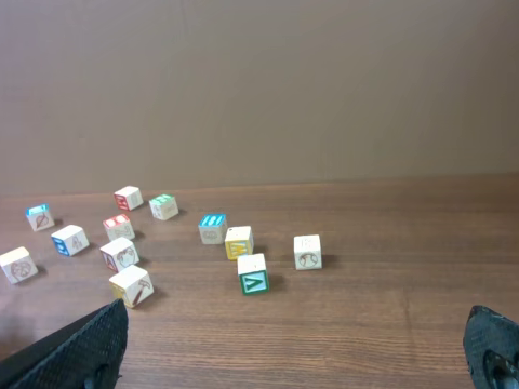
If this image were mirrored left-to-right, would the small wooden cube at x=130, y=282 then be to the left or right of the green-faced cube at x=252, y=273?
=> Right
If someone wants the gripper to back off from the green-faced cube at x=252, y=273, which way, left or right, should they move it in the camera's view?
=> Right
